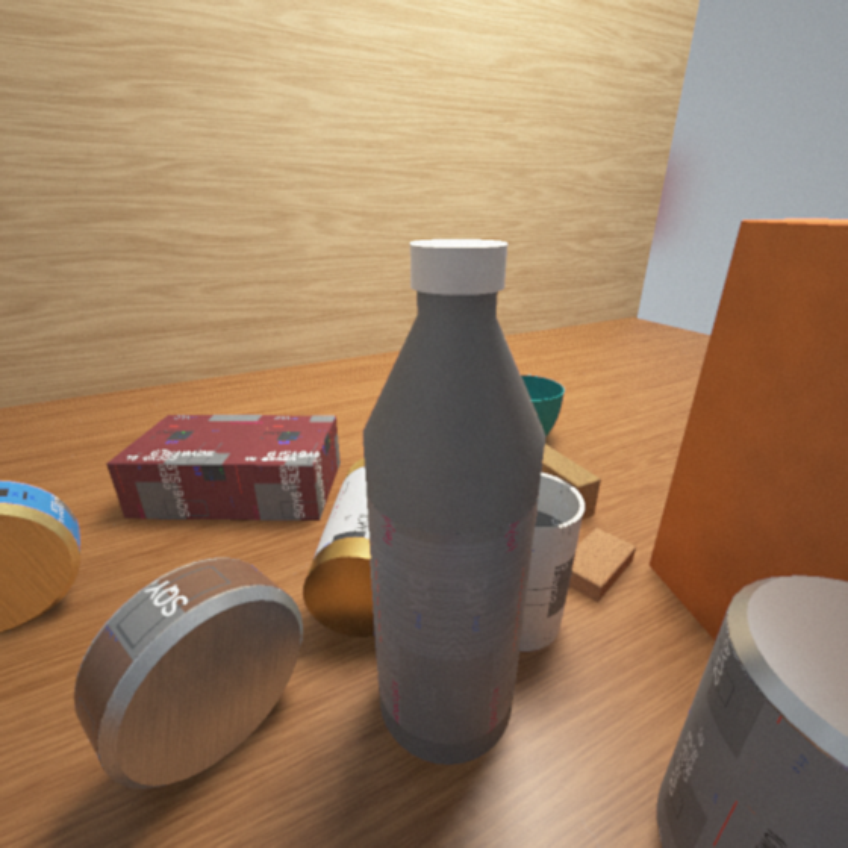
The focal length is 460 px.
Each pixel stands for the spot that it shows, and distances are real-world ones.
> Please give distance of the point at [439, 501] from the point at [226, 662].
around 4.7in
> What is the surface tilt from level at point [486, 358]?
around 64°
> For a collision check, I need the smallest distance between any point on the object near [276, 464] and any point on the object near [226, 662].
around 4.5in
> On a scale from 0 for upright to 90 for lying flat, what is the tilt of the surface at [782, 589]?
around 90°
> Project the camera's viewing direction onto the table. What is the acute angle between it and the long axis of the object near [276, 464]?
around 89°
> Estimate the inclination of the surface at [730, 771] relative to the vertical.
around 0°
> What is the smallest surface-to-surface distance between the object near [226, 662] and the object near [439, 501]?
around 1.4in
